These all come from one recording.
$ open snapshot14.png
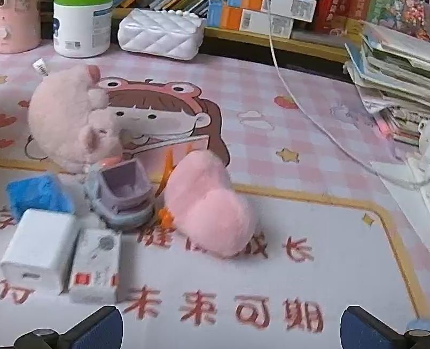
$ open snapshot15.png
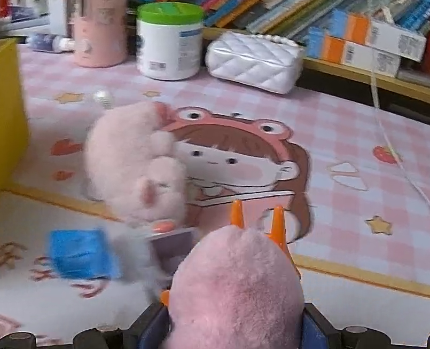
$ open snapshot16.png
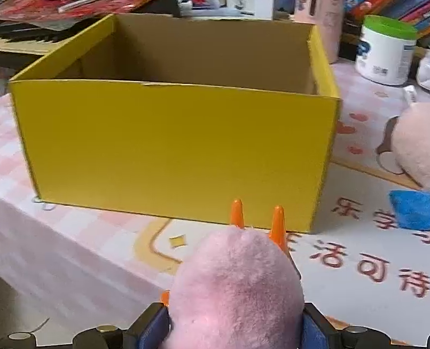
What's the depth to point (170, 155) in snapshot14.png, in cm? 39.4 cm
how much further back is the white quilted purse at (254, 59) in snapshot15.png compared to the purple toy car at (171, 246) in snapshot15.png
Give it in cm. 27.7 cm
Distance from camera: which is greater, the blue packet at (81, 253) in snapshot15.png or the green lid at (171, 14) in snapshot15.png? the green lid
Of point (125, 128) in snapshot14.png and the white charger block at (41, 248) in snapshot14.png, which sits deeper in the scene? point (125, 128) in snapshot14.png
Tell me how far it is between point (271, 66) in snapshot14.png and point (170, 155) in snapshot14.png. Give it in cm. 33.9 cm
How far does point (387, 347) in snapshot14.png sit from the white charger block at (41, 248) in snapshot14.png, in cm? 22.1 cm
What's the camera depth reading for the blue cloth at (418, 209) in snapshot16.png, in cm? 31.7 cm
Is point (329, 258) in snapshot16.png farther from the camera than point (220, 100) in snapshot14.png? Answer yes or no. no
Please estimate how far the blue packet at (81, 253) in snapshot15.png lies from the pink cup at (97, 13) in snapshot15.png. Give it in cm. 42.0 cm
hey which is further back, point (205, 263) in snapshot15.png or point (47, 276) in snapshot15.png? point (47, 276) in snapshot15.png
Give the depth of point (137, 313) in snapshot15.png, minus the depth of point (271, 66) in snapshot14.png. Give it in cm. -40.5 cm
